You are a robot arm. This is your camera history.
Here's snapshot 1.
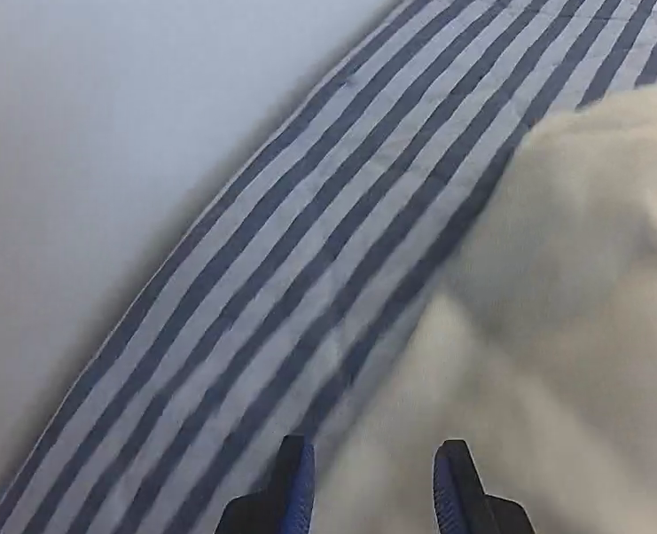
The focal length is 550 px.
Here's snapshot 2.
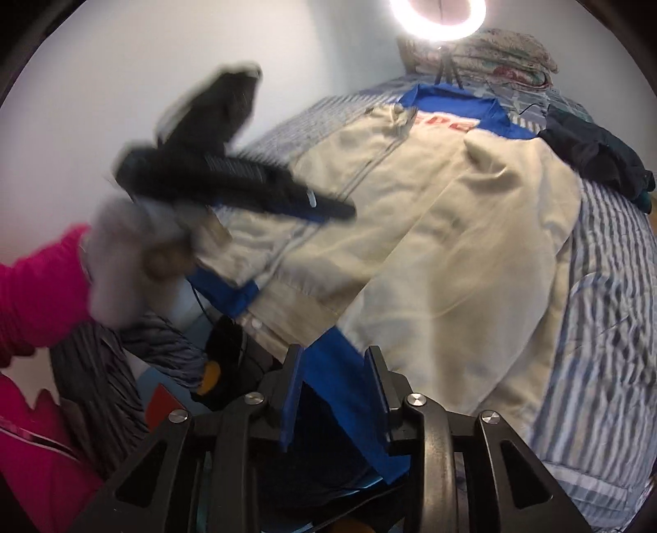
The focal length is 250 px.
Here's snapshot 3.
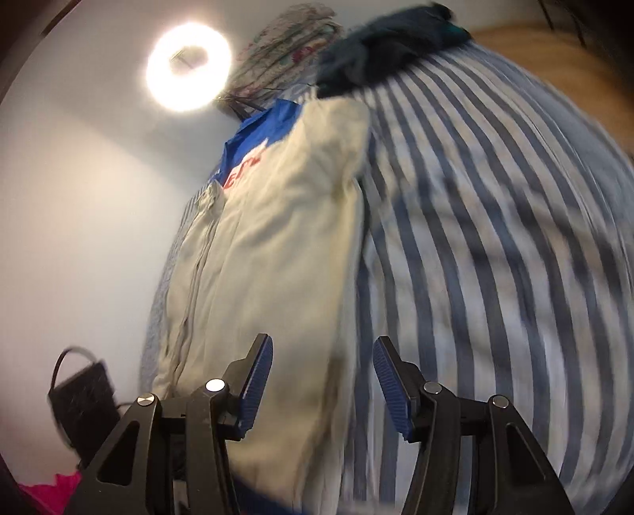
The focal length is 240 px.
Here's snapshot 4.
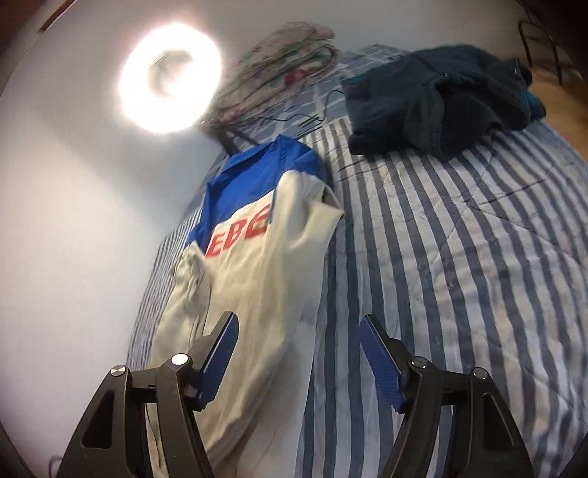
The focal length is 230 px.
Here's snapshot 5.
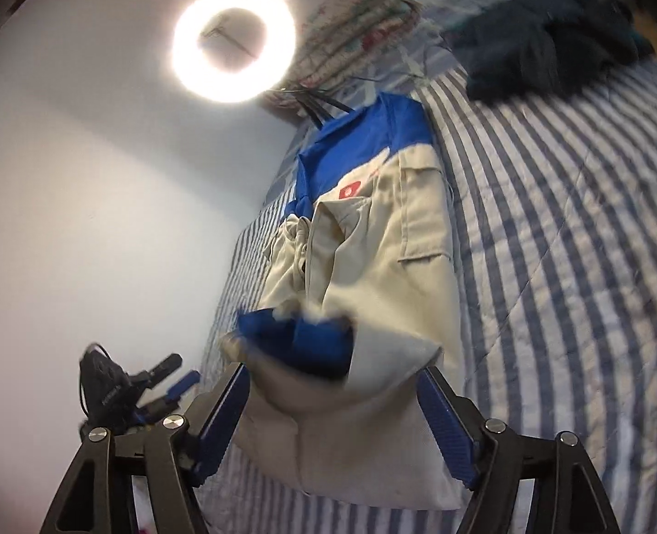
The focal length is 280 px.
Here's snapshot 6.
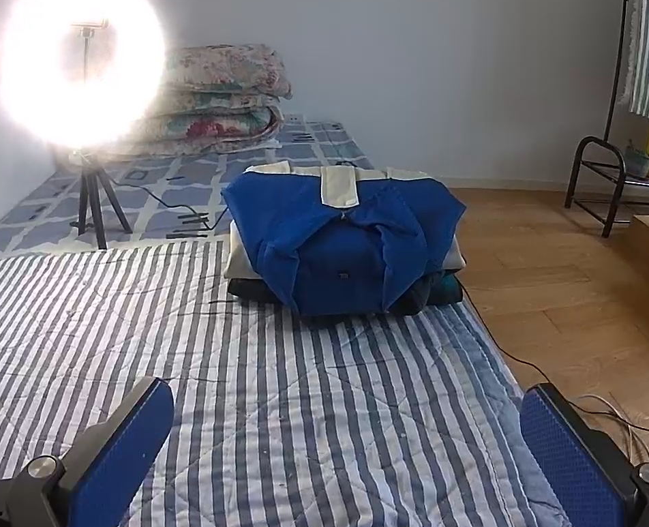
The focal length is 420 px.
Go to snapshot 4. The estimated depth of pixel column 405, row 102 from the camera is 21.6cm.
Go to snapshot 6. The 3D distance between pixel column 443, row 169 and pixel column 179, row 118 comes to 128.4cm.
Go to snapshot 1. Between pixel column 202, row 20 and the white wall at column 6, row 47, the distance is 11.2cm.
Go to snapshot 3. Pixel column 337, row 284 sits 17.7cm from the camera.
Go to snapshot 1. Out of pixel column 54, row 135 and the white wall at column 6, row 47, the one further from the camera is pixel column 54, row 135.
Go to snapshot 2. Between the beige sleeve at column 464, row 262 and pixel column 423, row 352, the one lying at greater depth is the beige sleeve at column 464, row 262.
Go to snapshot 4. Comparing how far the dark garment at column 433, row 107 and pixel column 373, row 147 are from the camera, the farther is pixel column 373, row 147.
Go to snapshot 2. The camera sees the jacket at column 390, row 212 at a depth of 30.5cm.
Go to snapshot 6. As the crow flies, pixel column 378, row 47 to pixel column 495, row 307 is 119.8cm.
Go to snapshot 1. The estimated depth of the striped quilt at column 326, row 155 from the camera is 25.5cm.
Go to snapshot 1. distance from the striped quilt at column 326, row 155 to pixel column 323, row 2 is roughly 14.8cm
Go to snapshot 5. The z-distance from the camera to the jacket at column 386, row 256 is 27.4cm.
